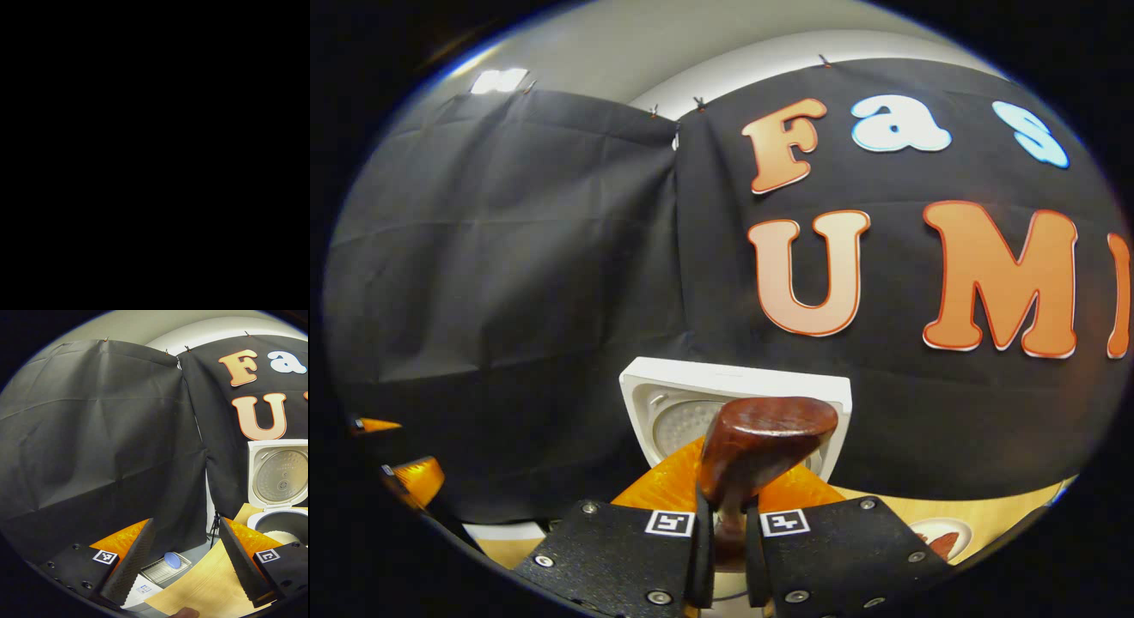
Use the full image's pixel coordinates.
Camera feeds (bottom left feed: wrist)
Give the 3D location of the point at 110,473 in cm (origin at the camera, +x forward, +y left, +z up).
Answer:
(54.6, 18.0, -4.5)

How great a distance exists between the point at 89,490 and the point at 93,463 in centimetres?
11.7

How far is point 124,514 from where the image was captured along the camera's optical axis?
0.583 metres

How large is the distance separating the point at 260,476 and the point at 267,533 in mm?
246

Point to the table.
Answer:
[210,583]

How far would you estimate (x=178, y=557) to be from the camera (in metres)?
0.889

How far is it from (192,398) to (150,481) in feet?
2.355

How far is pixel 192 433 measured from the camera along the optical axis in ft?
2.803

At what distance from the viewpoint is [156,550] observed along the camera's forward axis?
2.690ft

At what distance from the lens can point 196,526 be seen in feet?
3.240

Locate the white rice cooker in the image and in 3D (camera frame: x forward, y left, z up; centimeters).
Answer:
(258, 521), at (27.8, -29.2, -19.4)

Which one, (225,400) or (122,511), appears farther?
(225,400)

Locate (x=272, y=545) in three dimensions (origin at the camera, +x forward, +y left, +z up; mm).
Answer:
(55, -83, -71)

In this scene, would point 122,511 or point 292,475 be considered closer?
point 292,475

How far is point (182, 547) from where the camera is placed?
985 millimetres

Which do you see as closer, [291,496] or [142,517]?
[291,496]

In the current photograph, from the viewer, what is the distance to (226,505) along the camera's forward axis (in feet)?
2.919

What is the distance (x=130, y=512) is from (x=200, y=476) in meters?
0.544

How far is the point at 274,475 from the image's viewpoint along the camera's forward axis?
0.269 m
